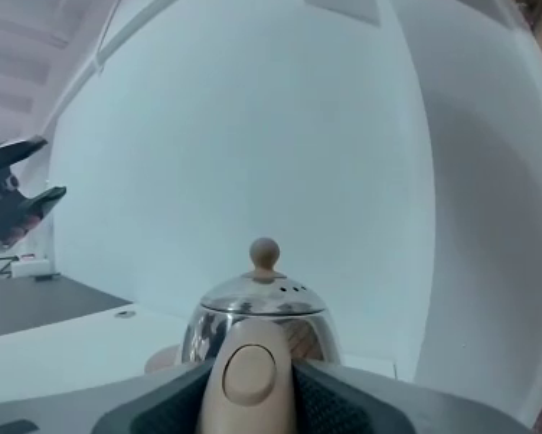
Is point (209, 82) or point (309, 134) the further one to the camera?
point (209, 82)

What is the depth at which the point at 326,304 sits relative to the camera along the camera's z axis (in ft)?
1.314

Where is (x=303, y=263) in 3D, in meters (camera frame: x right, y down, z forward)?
(0.067, 0.093, 0.432)

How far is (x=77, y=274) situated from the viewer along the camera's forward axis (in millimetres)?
939

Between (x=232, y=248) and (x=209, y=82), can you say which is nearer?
(x=232, y=248)

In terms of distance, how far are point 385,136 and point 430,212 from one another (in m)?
0.218

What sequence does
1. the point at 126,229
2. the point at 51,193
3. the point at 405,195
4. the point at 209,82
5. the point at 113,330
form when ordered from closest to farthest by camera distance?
the point at 51,193
the point at 405,195
the point at 113,330
the point at 209,82
the point at 126,229

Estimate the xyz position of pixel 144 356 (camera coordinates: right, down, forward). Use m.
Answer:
(-0.243, 0.267, 0.322)

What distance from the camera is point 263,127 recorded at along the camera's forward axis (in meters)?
0.505

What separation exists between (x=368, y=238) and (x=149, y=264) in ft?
2.131

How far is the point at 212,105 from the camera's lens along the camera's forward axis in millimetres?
581

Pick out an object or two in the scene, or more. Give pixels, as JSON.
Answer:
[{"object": "kettle", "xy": [263, 312]}]

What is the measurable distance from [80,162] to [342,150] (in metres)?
1.384

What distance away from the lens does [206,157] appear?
57.0 cm

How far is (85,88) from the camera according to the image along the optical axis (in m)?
1.098

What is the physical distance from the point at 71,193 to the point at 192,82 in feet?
3.557

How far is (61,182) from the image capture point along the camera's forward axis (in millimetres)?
1156

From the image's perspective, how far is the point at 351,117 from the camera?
418mm
